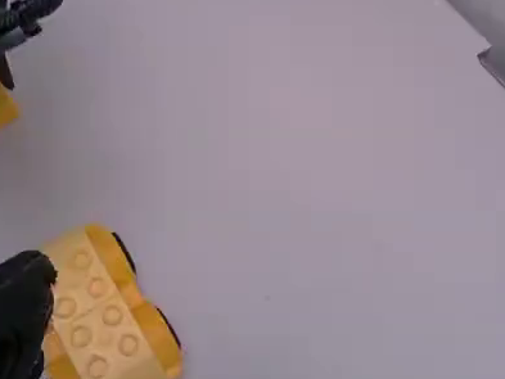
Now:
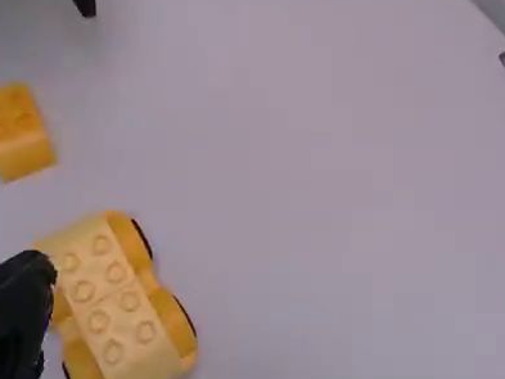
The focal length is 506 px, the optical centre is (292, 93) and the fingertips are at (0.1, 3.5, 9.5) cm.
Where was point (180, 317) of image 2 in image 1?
[163, 329]
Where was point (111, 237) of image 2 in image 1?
[91, 251]
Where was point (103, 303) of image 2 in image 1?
[85, 318]
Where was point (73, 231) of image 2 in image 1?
[53, 247]
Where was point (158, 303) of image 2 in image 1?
[141, 316]
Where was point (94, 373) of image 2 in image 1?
out of view
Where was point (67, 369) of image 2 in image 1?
out of view
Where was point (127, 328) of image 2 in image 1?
[110, 342]
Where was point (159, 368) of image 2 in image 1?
out of view
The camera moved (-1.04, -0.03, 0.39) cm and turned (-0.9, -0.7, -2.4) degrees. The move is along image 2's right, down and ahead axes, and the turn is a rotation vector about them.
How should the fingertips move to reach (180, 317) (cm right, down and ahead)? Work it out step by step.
Match in image 1: (163, 329)
Lens distortion: small
With the camera's turn undone = (163, 329) rotated by (0.9, 0.7, 2.4) degrees = (161, 313)
Disparity in x = 161 - 180 = -19 px
Pixels from centre = 161 - 292 = -131 px
Depth = (focal length * move right - pixels from centre * move ahead) / disparity = (506 * (-1.04) - (-131) * 0.39) / (-19) = (-526.24 - (-51.09)) / (-19) = -475.15 / (-19) = 25.0 cm
Right of the camera = (x - centre x) * depth / focal length = (180 - 292) * 25.0 / 506 = -5.5 cm
Down from the camera = (y - centre y) * depth / focal length = (317 - 93) * 25.0 / 506 = 11.1 cm
From the fingertips = (right, down, depth) - fingertips = (-5.5, 11.1, 25.0) - (0.1, 3.5, 9.5) = (-5.6, 7.6, 15.5) cm
Between the fingers? no
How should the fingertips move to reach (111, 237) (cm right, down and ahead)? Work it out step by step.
Match in image 1: (91, 251)
Lens distortion: small
With the camera's turn undone = (91, 251) rotated by (0.9, 0.7, 2.4) degrees = (93, 233)
Disparity in x = 93 - 111 = -18 px
Pixels from centre = 93 - 292 = -199 px
Depth = (focal length * move right - pixels from centre * move ahead) / disparity = (506 * (-1.04) - (-199) * 0.39) / (-18) = (-526.24 - (-77.61)) / (-18) = -448.63 / (-18) = 24.9 cm
Right of the camera = (x - centre x) * depth / focal length = (111 - 292) * 24.9 / 506 = -8.9 cm
Down from the camera = (y - centre y) * depth / focal length = (237 - 93) * 24.9 / 506 = 7.1 cm
From the fingertips = (right, down, depth) - fingertips = (-8.9, 7.1, 24.9) - (0.1, 3.5, 9.5) = (-9.0, 3.6, 15.4) cm
Between the fingers? no
